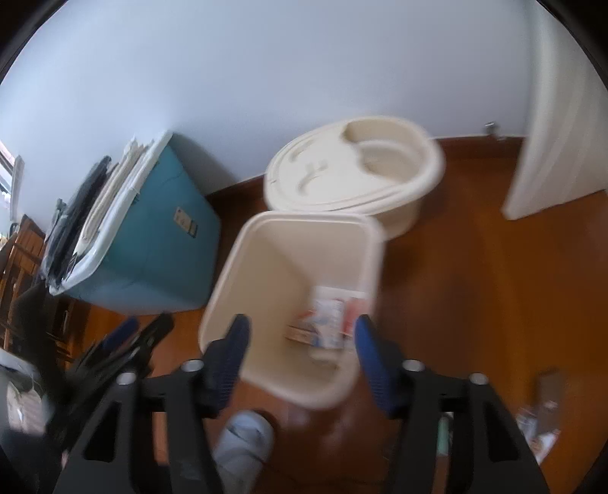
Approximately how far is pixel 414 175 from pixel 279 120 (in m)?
0.367

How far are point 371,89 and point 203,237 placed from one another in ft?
2.031

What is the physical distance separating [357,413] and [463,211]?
54.8 cm

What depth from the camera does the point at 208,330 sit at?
0.969 feet

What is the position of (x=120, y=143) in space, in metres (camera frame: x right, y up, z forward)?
(-0.588, 0.376, 0.514)

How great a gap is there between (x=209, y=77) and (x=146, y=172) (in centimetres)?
27.4

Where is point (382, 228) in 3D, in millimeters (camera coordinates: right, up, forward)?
(174, 69, 485)

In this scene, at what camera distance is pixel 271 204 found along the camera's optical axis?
45.1 cm

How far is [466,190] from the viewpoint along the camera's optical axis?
52.1 cm

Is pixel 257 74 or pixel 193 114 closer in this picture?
pixel 257 74

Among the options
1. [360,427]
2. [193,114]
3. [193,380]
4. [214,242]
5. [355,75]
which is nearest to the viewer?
[193,380]

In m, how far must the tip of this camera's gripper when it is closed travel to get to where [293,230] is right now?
0.245

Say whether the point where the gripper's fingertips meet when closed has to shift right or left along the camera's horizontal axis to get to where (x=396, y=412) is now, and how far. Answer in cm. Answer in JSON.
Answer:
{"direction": "right", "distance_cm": 3.1}

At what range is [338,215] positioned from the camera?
30.4 centimetres

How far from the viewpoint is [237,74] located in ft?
1.334

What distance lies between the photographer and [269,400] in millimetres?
451

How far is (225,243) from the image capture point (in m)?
0.734

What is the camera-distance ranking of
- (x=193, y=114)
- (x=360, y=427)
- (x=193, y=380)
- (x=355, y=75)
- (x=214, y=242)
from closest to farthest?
(x=193, y=380), (x=360, y=427), (x=355, y=75), (x=193, y=114), (x=214, y=242)

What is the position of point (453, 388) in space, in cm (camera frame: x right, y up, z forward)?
(5.4, -4.5, 6.1)

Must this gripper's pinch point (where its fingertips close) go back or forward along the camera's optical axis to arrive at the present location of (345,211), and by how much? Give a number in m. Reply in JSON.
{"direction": "forward", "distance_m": 0.250}

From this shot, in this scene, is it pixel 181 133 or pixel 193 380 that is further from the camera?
pixel 181 133

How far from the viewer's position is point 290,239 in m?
0.387

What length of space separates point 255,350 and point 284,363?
99 mm

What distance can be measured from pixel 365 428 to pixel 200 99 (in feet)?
2.766

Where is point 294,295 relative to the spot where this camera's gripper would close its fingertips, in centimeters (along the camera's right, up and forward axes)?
(-1.7, -3.9, 36.7)

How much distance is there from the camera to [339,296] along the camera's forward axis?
0.497m
